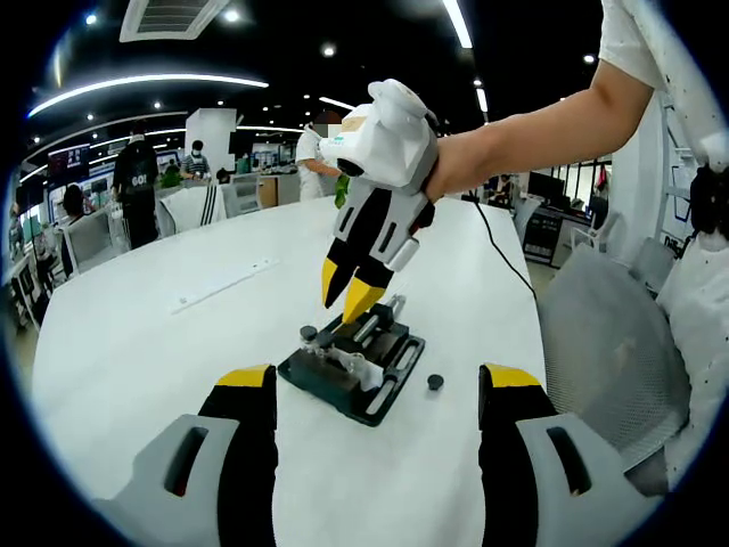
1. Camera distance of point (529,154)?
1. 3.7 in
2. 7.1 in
2
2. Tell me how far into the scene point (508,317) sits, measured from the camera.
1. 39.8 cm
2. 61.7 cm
1
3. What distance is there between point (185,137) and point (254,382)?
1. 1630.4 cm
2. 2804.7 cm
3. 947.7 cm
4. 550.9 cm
4
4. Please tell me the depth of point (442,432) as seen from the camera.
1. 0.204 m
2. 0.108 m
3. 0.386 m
1
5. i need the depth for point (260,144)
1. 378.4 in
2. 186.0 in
2
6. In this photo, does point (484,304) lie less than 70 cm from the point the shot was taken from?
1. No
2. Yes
2
